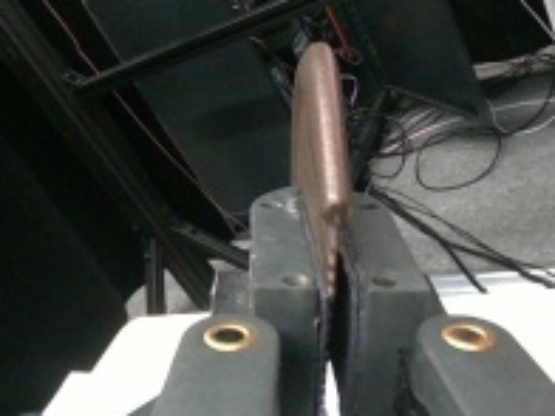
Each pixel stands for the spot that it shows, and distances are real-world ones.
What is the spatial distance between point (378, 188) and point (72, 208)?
0.896 metres

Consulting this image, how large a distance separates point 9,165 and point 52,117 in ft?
0.525

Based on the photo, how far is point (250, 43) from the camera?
60.32 inches

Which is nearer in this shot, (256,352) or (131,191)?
(256,352)

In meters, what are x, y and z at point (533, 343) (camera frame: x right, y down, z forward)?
(0.180, 0.096, 0.437)

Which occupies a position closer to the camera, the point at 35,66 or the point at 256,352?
the point at 256,352

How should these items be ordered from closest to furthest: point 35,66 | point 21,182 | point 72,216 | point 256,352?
point 256,352 → point 35,66 → point 21,182 → point 72,216

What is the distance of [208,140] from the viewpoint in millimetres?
1696

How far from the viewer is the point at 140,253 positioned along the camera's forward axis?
1739 mm

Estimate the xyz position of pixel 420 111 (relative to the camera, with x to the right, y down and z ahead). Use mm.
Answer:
(486, -329, 2112)

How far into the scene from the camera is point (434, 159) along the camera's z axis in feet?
6.103

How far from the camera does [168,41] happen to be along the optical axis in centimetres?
152.3

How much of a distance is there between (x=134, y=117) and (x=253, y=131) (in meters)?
0.324

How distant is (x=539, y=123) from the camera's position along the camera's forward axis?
175.7 centimetres

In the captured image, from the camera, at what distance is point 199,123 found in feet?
5.463

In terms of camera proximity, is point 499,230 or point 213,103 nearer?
point 499,230

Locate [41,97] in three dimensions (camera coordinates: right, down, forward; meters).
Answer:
(-0.546, -0.255, 1.403)

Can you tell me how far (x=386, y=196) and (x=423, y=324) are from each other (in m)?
1.785

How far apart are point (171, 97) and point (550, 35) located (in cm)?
106.1

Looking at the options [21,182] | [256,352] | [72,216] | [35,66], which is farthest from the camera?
[72,216]

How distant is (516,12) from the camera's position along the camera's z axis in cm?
176.7

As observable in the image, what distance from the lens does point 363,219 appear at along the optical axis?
110 mm

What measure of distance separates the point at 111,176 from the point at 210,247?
339 mm
